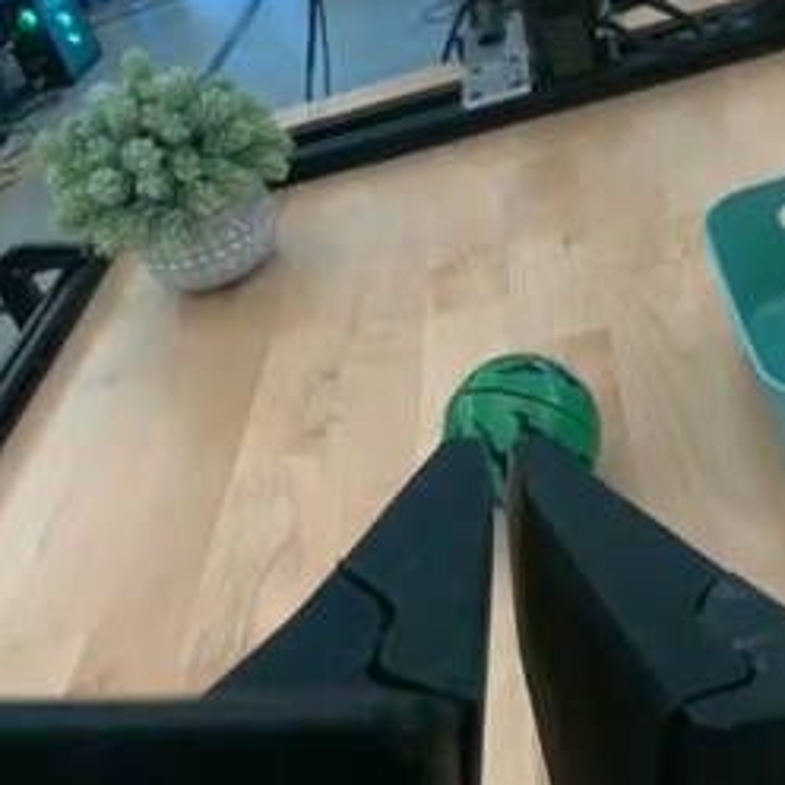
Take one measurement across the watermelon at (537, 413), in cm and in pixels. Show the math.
Physical size ≈ 5.9 cm
Edge pixels: (445, 439), (594, 398)
Size in pixels = √((594 - 445)² + (439 - 398)²) = 155 px
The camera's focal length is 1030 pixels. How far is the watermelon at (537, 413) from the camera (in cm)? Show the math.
Depth = focal length · physical size / size in pixels = 1030 · 5.9 / 155 = 39.2 cm
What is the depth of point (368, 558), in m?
0.08
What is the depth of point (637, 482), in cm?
40.5
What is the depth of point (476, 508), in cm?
8.7
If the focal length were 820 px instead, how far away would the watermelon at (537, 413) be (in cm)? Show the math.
Depth = focal length · physical size / size in pixels = 820 · 5.9 / 155 = 31.2 cm
